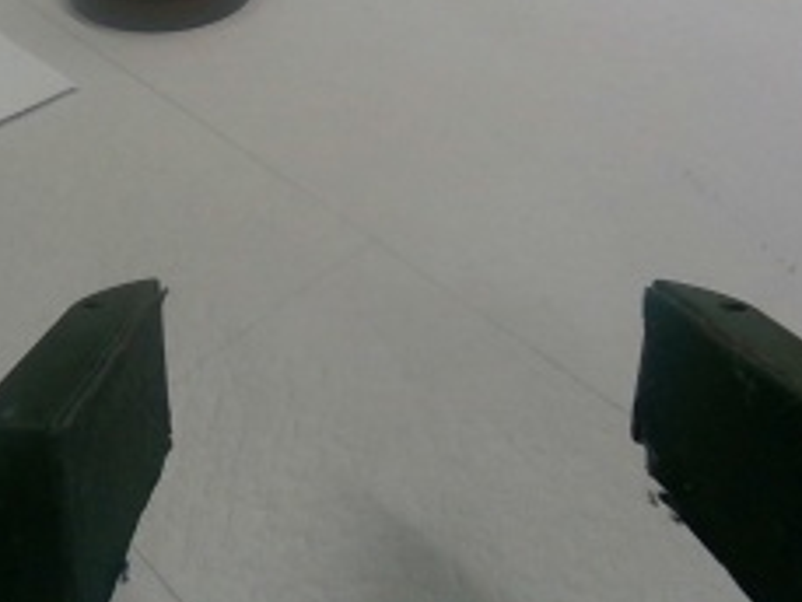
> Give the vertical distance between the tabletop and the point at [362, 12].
0.0 centimetres.
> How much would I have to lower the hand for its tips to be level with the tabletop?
4.8 centimetres.
